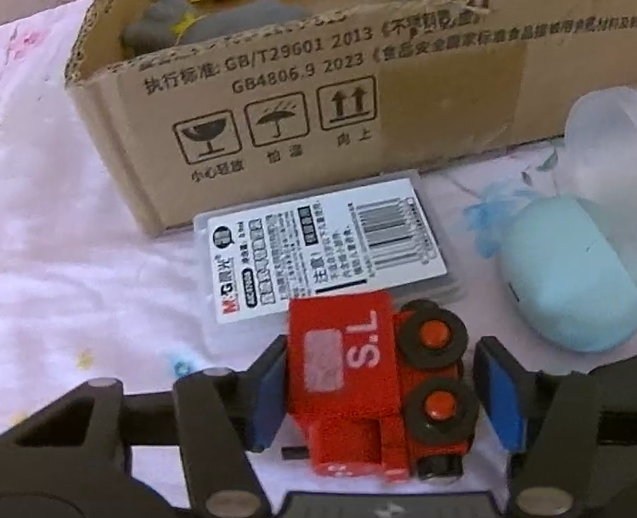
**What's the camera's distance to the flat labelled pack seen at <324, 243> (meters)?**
0.183 meters

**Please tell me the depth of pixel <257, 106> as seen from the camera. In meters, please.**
0.165 meters

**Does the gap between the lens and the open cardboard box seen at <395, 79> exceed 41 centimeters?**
no

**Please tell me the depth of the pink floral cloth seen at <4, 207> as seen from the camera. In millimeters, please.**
219 millimeters

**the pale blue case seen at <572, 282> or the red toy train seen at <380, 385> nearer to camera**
the red toy train

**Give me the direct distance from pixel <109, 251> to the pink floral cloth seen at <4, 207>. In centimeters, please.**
7.1 centimeters

